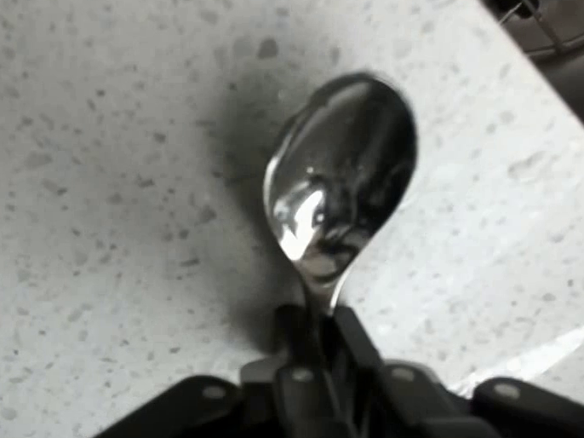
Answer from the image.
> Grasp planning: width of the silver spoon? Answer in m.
0.029m.
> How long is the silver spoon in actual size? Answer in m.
0.043m.
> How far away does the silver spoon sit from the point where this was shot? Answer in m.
0.133m.
